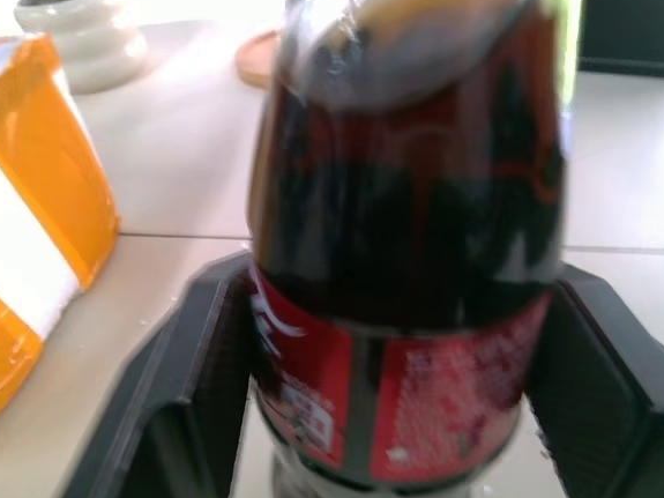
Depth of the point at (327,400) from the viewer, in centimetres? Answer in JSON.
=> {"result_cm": 6.2}
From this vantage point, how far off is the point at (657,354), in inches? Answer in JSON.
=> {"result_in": 2.4}
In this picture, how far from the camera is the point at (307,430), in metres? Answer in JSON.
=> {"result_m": 0.067}
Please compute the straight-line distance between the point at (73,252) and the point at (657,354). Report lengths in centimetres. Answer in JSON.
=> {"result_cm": 21.9}
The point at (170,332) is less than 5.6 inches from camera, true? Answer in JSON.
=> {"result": true}
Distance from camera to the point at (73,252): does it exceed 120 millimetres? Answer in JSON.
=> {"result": true}
